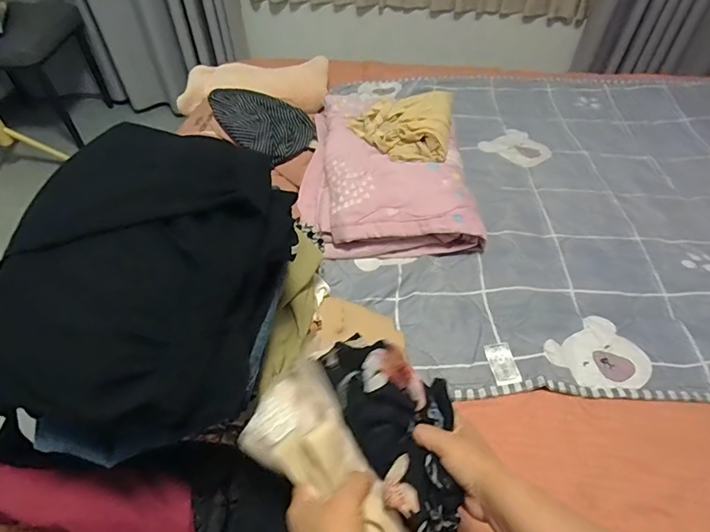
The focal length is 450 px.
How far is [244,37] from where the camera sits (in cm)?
192.3

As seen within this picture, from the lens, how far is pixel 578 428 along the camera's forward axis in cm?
65.3

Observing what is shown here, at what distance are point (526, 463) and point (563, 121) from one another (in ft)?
3.181

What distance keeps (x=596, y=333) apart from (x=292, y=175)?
64.0cm

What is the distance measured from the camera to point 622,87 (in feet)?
4.427

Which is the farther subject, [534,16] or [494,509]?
[534,16]

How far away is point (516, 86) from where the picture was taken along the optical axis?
4.428 ft

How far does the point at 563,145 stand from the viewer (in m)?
1.155

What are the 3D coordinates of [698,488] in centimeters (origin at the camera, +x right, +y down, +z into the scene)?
(46.5, 30.1, 60.8)

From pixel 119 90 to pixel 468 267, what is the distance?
2.122m

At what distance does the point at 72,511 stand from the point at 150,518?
0.283 ft

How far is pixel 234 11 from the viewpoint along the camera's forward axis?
6.037 feet

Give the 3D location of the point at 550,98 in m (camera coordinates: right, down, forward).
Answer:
(0.570, -0.488, 1.307)

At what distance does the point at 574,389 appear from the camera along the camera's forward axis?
0.699 meters

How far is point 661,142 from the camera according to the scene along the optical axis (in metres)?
1.154

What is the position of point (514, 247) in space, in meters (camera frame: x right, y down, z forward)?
(0.315, -0.036, 0.890)

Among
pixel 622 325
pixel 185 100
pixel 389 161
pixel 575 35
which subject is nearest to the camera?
pixel 622 325

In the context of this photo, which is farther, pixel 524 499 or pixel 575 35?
pixel 575 35

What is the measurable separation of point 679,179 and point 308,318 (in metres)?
0.971

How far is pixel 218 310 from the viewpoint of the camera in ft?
1.443

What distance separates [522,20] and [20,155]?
7.583 ft

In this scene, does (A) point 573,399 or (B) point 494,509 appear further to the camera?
(A) point 573,399

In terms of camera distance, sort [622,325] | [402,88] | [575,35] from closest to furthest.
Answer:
[622,325] → [402,88] → [575,35]
